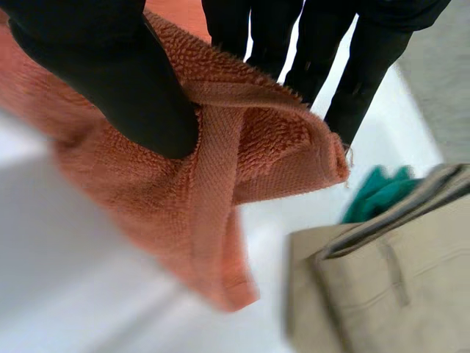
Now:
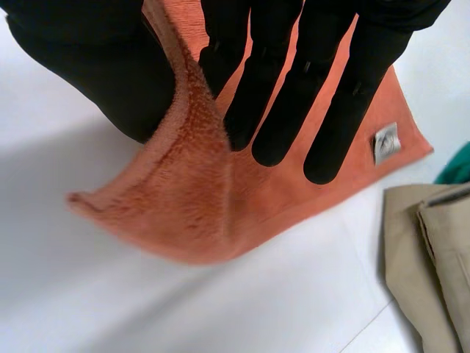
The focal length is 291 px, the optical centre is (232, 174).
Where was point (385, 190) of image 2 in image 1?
[291, 235]
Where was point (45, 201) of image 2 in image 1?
out of view
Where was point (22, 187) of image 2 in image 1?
out of view
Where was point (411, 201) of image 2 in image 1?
[314, 247]
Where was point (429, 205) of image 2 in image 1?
[327, 256]
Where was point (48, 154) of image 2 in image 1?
out of view
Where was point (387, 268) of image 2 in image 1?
[293, 328]
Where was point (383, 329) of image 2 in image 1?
out of view
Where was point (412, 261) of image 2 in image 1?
[318, 318]
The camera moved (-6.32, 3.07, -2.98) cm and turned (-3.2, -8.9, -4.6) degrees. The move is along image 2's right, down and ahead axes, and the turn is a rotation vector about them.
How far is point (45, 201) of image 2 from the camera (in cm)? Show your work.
Match in image 1: out of view, so can't triangulate
Depth by eye ~ 17.9 cm
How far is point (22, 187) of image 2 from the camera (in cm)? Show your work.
Match in image 1: out of view, so can't triangulate
Depth by eye ~ 17.5 cm
